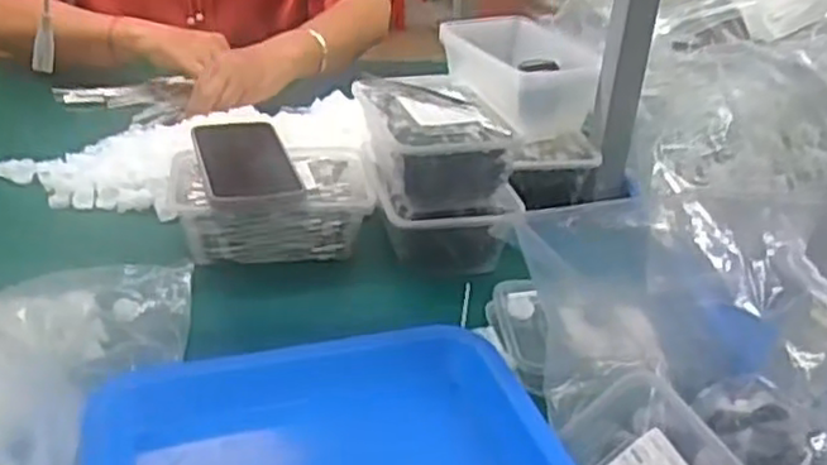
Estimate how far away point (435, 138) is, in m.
0.71
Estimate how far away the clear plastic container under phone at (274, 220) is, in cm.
74.3
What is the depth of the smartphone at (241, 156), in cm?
73.4
